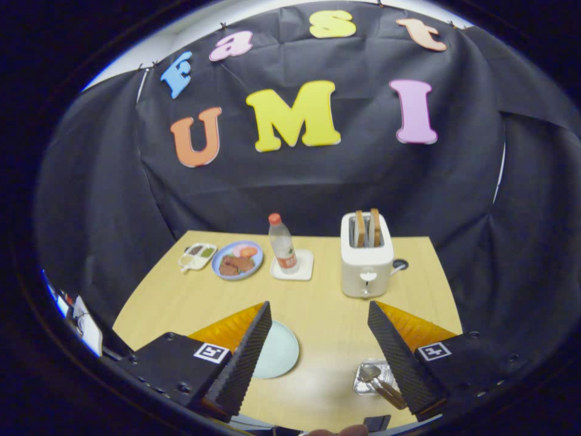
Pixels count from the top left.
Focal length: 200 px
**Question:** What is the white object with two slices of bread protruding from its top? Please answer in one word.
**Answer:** Toaster

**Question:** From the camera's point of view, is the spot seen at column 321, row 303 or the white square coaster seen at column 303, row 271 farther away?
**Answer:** I think the white square coaster.

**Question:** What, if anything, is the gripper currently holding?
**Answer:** The gripper is not holding anything.

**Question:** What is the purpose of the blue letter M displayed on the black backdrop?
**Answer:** The letter M on the backdrop is yellow, not blue.

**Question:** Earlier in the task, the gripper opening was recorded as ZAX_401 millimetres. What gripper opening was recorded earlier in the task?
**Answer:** ZAX_401 millimetres

